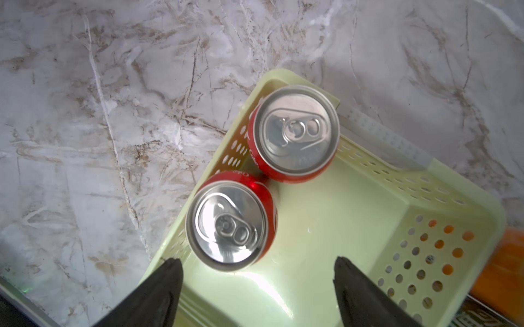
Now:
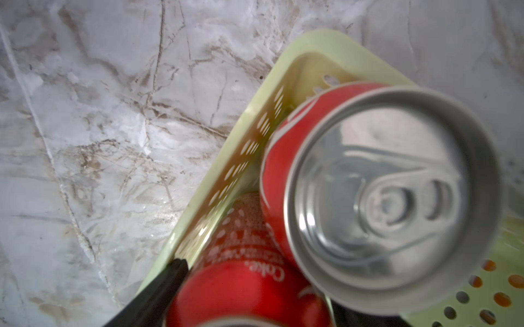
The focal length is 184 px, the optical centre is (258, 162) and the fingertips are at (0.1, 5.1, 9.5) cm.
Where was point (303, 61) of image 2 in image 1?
[271, 84]
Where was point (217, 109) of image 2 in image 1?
[227, 118]
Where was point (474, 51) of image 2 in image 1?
[397, 75]
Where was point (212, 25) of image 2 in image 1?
[225, 67]
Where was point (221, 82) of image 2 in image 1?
[230, 101]
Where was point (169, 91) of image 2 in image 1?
[196, 108]
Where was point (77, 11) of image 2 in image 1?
[142, 62]
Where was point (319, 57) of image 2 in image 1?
[278, 81]
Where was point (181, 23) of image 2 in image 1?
[206, 66]
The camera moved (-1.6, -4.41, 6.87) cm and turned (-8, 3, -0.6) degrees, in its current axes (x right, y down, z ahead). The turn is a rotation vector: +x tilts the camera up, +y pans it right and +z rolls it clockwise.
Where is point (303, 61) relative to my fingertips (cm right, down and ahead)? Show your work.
In image 1: (271, 84)
Lens distortion: small
Without the rotation = (271, 84) rotated by (8, -3, 0.6) degrees = (263, 52)
Shift in x = 263 - 303 = -40 px
Pixels from centre = 263 - 258 = 5 px
Depth = (focal length · move right - pixels from centre · move ahead) / shift = (184 · (-1.6) - 5 · 6.87) / (-40) = (-294.4 - 34.35) / (-40) = -328.75 / (-40) = 8.2 cm
Right of the camera ≈ 2.0 cm
Down from the camera ≈ -4.2 cm
Offset = (right, down, depth) - fingertips = (2.0, -4.2, 8.2) - (0.1, 5.1, 9.5) = (1.9, -9.3, -1.3) cm
Would closing now pinch that exact spot? no
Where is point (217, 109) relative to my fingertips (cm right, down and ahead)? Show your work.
In image 1: (227, 118)
Lens distortion: small
Without the rotation = (227, 118) rotated by (8, -3, 0.6) degrees = (216, 89)
Shift in y = 89 - 109 = -20 px
Pixels from centre = 89 - 162 = -73 px
Depth = (focal length · move down - pixels from centre · move ahead) / shift = (184 · (-4.41) - (-73) · 6.87) / (-20) = (-811.44 - (-501.51)) / (-20) = -309.93 / (-20) = 15.5 cm
Right of the camera ≈ -3.4 cm
Down from the camera ≈ -4.2 cm
Offset = (right, down, depth) - fingertips = (-3.4, -4.2, 15.5) - (0.1, 5.1, 9.5) = (-3.5, -9.3, 6.0) cm
Would closing now pinch that exact spot? no
